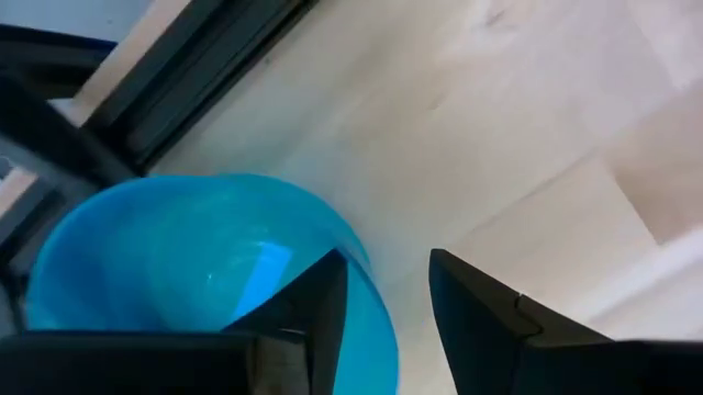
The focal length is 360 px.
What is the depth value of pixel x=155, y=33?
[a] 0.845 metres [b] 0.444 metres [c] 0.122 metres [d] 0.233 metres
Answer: [c] 0.122 metres
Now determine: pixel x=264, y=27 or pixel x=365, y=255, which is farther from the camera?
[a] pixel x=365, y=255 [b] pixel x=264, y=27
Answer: [a] pixel x=365, y=255
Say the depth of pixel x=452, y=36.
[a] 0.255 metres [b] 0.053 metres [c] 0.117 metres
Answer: [c] 0.117 metres
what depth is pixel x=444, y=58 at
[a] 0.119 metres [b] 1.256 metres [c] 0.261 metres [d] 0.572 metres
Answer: [a] 0.119 metres
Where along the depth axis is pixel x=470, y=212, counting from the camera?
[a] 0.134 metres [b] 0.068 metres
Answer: [a] 0.134 metres
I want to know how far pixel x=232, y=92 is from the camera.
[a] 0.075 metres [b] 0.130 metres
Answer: [b] 0.130 metres
